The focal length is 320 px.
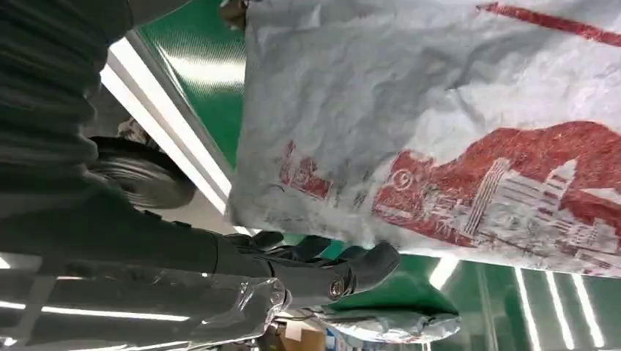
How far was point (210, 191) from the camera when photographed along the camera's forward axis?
317 mm

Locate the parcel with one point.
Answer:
(439, 131)
